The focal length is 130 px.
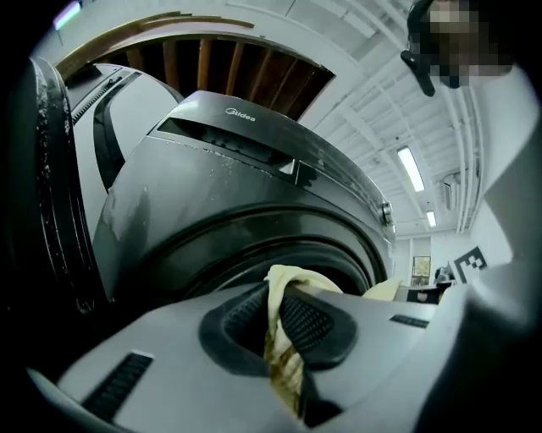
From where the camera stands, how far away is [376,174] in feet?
6.80

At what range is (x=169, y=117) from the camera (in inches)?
4.50

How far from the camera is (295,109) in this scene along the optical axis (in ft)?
4.73

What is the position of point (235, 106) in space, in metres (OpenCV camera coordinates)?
(-0.052, -0.169, 0.150)

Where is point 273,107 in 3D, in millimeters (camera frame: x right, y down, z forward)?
(32, -1487, 1378)

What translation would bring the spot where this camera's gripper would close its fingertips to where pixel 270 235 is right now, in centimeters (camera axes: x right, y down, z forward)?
(-0.8, -3.7, 2.0)

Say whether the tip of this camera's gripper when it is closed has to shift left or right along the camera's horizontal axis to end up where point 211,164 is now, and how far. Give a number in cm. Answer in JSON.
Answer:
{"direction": "left", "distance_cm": 6.9}

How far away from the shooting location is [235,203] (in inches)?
4.66

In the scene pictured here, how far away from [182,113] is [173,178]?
0.10 metres

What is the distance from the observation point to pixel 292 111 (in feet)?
4.84

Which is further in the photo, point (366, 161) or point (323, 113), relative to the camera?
point (366, 161)

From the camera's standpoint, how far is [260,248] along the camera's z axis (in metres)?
0.13

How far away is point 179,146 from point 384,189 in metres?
3.55

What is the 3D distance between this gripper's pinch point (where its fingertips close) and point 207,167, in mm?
128

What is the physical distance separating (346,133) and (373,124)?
0.42 metres

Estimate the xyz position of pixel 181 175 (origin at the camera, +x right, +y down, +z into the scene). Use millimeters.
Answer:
(-89, -44, 110)

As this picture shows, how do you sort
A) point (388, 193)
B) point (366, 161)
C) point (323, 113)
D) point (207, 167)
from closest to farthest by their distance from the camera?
point (207, 167)
point (323, 113)
point (366, 161)
point (388, 193)

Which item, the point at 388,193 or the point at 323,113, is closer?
the point at 323,113

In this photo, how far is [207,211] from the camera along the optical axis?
4.31 inches

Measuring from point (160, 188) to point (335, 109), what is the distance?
1.89m

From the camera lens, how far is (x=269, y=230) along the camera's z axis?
131 millimetres

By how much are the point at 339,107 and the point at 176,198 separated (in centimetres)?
187.7

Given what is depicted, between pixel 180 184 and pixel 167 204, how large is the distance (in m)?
0.02

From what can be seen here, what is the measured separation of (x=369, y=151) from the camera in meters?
1.70

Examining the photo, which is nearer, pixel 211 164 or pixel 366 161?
pixel 211 164

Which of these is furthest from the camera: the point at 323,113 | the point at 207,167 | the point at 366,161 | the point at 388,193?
the point at 388,193
